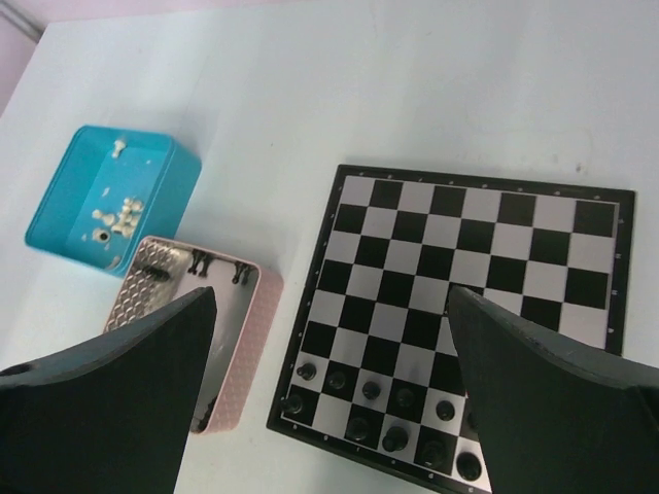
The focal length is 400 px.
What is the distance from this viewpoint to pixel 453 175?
39.5cm

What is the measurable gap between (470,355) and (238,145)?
1.497ft

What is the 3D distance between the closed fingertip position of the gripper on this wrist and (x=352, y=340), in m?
0.24

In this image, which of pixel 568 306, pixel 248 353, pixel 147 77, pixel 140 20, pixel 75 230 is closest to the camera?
pixel 568 306

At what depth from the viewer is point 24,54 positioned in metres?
0.78

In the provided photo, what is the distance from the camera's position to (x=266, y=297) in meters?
0.41

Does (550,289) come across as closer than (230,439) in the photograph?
Yes

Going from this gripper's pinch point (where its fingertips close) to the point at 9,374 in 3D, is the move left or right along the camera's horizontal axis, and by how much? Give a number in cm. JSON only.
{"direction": "left", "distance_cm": 5.7}

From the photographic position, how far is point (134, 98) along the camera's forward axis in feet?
2.03

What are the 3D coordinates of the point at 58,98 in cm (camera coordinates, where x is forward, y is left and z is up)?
(68.7, 47.7, 26.1)

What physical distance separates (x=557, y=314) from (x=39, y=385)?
35.5 cm

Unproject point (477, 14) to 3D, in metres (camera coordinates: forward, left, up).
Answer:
(0.454, -0.163, 0.268)

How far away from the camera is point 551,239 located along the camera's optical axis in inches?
13.74

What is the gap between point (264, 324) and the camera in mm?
412

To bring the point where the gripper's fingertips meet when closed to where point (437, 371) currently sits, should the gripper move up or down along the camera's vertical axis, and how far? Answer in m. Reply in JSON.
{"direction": "down", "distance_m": 0.088}

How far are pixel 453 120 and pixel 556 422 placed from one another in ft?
1.30

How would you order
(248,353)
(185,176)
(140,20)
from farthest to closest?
(140,20)
(185,176)
(248,353)

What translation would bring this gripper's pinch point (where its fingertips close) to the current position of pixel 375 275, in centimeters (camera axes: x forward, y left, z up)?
(24.0, -4.1, -0.8)

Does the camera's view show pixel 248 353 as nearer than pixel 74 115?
Yes

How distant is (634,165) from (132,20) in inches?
30.13

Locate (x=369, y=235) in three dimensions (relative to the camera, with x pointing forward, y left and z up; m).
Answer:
(0.404, -0.035, 0.014)

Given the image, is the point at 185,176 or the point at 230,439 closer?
the point at 230,439

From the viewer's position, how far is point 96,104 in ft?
2.12

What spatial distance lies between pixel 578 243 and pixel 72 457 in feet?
1.23

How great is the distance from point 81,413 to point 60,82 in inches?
32.63

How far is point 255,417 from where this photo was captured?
0.40 metres

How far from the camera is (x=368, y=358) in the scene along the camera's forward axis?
36.7cm
